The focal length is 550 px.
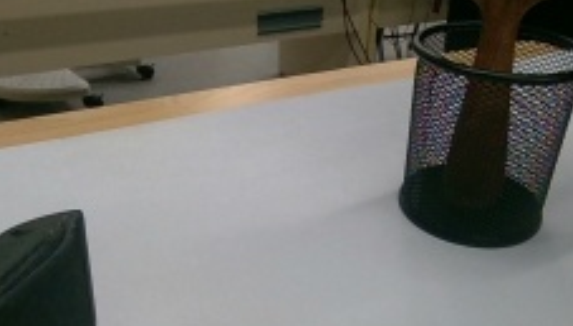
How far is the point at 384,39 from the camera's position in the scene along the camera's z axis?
68.14 inches

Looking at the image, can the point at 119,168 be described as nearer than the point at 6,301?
No

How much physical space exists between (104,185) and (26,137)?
129mm

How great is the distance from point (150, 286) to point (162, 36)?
4.199 ft

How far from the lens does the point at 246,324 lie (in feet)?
0.781

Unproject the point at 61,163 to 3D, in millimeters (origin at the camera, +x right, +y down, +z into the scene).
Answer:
(-149, 0, 365)

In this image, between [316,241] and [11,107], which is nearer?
[316,241]

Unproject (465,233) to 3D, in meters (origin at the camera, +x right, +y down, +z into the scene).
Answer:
(0.096, 0.038, 0.292)

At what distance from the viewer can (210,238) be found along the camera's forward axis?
29.4cm

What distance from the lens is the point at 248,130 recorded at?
1.367 feet

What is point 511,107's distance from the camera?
10.08 inches

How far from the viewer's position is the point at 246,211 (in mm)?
320

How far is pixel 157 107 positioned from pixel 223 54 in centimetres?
202.3

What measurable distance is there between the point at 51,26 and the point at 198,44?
36.7 centimetres

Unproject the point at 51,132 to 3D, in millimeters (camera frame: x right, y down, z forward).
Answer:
(-182, -23, 429)

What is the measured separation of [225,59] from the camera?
2401 millimetres

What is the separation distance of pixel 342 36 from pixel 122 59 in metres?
0.654

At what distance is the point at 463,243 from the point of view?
0.294 metres

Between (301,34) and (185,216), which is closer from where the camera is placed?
(185,216)

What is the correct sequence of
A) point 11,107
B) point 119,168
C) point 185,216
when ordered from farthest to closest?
point 11,107, point 119,168, point 185,216

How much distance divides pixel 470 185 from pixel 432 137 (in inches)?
1.24

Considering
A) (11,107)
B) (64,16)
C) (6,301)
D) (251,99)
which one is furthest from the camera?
(11,107)

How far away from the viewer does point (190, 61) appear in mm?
2369
